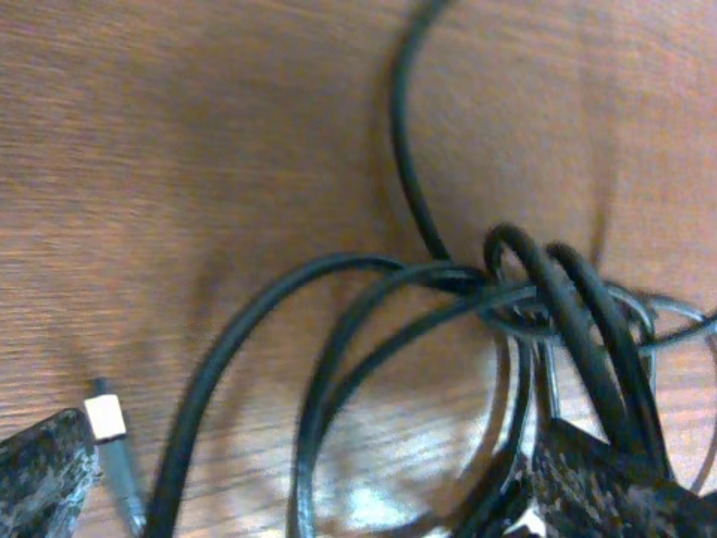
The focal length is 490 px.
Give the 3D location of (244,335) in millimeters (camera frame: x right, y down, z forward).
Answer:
(-36, 21, 151)

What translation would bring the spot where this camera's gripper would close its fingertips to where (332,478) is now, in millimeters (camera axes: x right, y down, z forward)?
(-1, 39, 73)

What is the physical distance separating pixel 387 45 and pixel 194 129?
7.6 cm

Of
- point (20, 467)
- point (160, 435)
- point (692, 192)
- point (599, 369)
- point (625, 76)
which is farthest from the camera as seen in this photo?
point (692, 192)

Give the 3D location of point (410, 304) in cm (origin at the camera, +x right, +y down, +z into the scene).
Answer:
(1.9, 1.3, 18.1)

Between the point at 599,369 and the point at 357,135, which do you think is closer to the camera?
the point at 599,369

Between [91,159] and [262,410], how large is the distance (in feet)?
0.30

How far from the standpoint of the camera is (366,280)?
6.76 inches

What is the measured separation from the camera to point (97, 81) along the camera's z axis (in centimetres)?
13.1

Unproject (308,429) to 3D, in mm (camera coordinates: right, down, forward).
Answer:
(-17, 54, 162)

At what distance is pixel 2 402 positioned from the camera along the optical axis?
0.12 meters

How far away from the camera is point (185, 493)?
145 mm

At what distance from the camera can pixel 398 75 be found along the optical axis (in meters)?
0.17

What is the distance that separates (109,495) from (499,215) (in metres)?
0.17

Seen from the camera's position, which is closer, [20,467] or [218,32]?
[20,467]

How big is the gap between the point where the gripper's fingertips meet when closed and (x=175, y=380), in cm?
6.7

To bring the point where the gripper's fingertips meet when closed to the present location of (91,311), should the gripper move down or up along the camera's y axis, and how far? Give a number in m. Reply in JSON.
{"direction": "up", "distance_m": 0.022}

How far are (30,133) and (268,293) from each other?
8.0 cm

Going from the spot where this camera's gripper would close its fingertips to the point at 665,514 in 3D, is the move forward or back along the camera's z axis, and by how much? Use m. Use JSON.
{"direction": "back", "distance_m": 0.028}

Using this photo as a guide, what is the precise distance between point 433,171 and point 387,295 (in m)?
0.05

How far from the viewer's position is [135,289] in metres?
0.14

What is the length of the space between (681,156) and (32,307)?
0.29m

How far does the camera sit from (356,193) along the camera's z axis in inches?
6.66

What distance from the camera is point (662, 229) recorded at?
247mm

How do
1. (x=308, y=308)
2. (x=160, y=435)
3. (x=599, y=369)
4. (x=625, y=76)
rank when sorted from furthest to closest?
(x=625, y=76)
(x=308, y=308)
(x=160, y=435)
(x=599, y=369)

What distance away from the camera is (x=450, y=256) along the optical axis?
0.19m

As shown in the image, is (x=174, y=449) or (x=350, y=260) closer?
(x=174, y=449)
